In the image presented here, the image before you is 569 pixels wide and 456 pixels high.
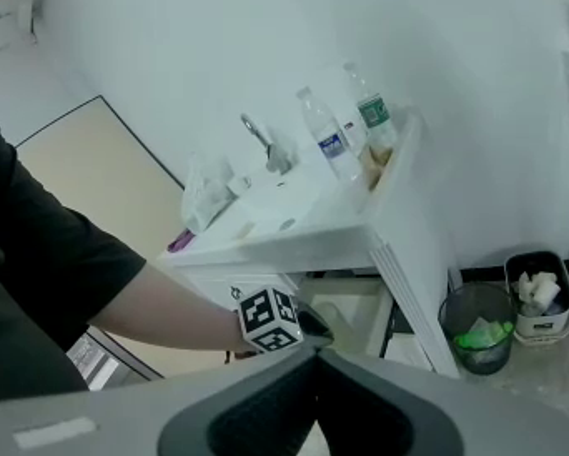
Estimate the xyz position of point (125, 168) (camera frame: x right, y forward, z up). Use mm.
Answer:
(-989, 1442, 356)

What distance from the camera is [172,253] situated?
0.988 metres

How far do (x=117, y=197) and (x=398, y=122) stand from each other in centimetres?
151.6

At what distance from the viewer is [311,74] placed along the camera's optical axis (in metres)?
0.704

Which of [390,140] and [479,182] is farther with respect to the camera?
[479,182]

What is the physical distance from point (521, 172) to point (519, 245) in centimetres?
31.0

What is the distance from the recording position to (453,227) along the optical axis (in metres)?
0.779

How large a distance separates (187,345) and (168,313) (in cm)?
5.6

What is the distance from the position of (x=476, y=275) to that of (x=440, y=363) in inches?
19.48

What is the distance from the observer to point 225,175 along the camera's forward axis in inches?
47.21

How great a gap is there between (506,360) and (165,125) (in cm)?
183.9

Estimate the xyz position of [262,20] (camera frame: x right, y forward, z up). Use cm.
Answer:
(-9.1, 65.8, 64.4)

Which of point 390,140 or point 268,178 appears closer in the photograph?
point 390,140

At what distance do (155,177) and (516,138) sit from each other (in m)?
1.791

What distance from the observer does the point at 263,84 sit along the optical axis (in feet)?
2.680

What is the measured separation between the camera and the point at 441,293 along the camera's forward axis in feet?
2.292

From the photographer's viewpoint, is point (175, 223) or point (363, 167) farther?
point (175, 223)

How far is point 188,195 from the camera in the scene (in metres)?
1.102

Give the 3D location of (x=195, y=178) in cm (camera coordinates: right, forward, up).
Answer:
(-40.5, 111.8, 21.9)

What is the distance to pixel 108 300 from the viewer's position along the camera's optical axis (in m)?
0.281

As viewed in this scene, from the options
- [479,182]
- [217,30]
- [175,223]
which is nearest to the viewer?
[479,182]

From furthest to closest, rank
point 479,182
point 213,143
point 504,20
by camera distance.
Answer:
point 213,143, point 479,182, point 504,20

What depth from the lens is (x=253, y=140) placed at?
1.022 m
